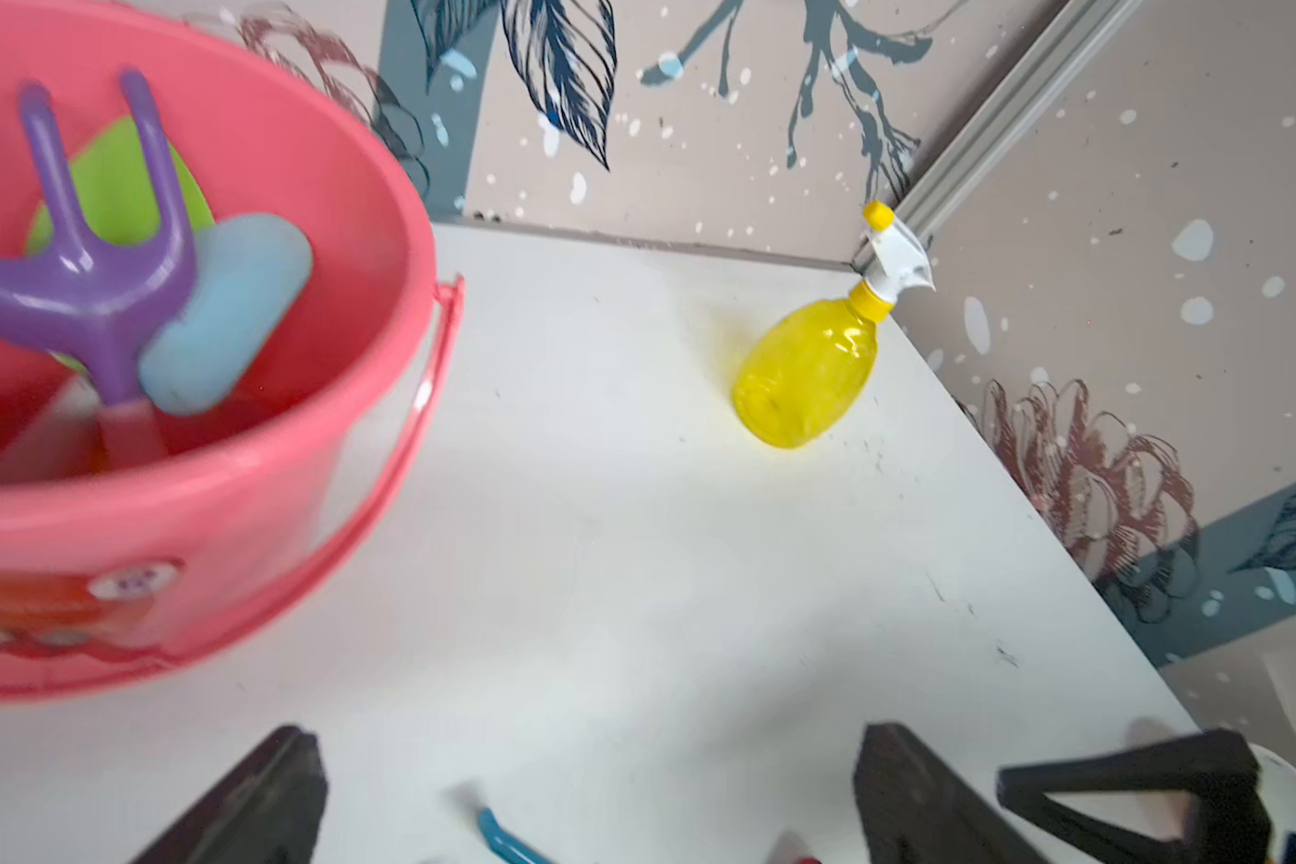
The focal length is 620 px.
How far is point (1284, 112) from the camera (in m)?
0.531
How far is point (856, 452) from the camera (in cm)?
57.1
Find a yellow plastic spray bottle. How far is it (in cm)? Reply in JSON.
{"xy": [810, 366], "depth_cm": 47.3}
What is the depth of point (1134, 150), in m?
0.620
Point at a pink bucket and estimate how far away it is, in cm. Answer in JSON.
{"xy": [90, 581], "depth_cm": 16.0}
